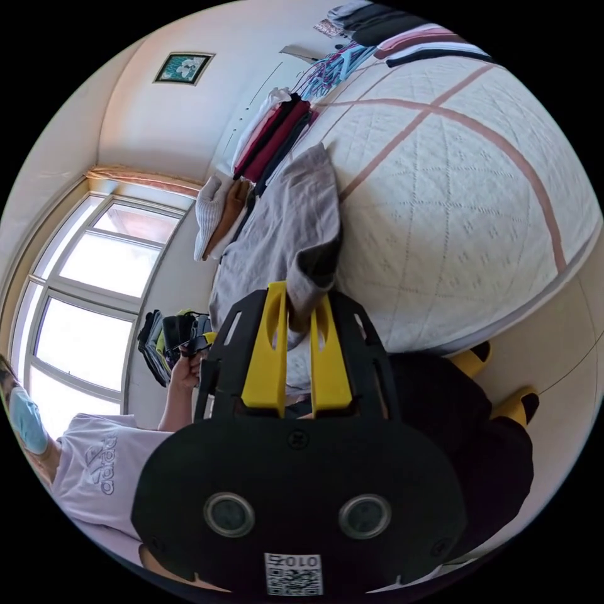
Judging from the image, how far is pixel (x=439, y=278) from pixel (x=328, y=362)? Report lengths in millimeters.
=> About 97 mm
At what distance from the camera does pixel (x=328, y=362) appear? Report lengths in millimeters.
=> About 73 mm
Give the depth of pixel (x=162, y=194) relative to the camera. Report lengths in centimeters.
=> About 149.9 cm
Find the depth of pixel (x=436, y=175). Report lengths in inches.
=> About 3.1 in
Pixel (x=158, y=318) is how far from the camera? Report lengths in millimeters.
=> About 701 mm
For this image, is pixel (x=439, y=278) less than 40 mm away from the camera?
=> No
